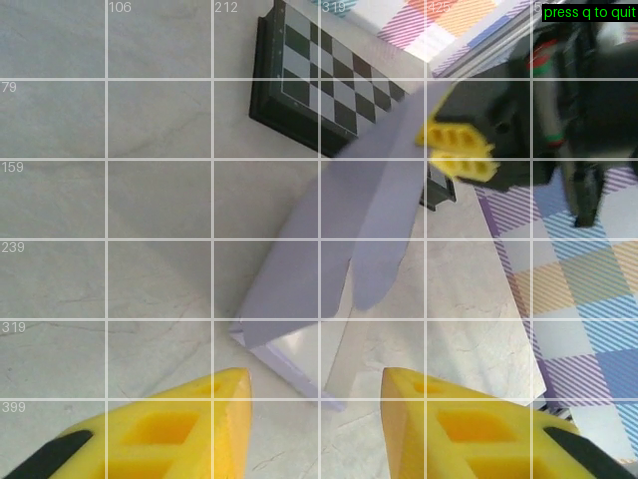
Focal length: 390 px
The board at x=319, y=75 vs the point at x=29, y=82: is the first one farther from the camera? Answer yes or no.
Yes
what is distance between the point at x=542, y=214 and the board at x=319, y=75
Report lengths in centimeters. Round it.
54 cm
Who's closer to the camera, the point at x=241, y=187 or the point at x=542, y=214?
The point at x=241, y=187
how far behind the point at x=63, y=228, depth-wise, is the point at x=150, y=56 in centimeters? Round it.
10 cm
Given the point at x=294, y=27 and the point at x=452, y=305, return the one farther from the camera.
The point at x=452, y=305
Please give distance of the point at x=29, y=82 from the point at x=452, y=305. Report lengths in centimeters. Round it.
57 cm
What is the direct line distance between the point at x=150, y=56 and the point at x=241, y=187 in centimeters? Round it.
16 cm
